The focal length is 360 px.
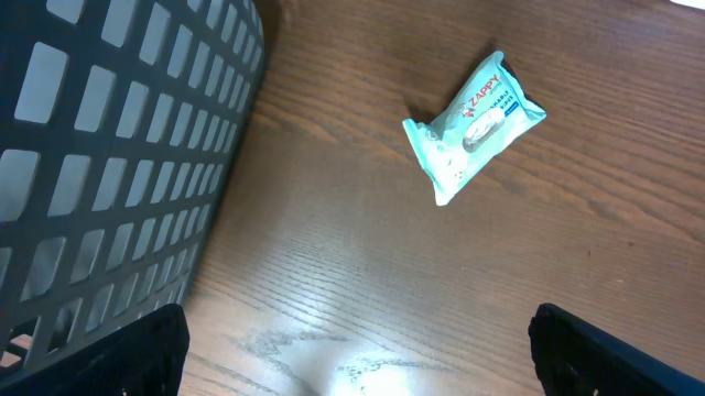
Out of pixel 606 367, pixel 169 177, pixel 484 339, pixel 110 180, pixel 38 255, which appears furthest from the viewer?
pixel 484 339

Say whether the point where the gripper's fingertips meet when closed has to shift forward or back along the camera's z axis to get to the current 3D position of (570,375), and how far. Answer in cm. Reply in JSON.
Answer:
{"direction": "back", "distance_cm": 2.1}

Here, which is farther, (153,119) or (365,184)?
(365,184)

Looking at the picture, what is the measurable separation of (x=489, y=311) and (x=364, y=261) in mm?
129

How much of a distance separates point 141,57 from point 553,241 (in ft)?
1.141

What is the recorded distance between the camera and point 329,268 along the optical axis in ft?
1.152

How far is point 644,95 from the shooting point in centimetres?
32.4

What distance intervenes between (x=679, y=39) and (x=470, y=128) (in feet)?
0.707

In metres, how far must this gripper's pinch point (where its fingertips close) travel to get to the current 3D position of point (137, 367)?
0.051

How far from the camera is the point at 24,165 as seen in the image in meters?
0.122

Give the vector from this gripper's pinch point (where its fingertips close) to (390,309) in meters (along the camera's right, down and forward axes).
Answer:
(0.034, 0.074, 0.253)

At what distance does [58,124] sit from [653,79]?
435 millimetres

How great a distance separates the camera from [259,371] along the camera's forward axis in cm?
36.0

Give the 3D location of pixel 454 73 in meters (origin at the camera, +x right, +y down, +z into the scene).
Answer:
(0.092, -0.119, 0.336)

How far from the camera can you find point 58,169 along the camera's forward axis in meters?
0.136

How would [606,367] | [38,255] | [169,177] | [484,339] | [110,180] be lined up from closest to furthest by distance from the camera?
[606,367]
[38,255]
[110,180]
[169,177]
[484,339]

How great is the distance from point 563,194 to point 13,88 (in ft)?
1.227

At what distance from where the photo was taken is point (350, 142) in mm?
345

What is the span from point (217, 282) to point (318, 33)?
0.266m

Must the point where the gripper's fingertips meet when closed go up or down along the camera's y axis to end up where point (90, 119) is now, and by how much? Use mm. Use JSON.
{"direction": "up", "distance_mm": 66}

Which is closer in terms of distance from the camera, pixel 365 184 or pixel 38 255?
pixel 38 255

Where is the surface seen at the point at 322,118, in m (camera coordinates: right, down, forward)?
(-0.033, -0.079, 0.346)

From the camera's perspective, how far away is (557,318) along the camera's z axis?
0.081m

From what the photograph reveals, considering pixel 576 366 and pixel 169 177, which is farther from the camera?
pixel 169 177

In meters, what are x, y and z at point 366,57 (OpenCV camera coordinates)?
(0.010, -0.135, 0.341)

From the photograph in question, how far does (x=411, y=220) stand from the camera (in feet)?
1.127

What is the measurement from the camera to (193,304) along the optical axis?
363 mm
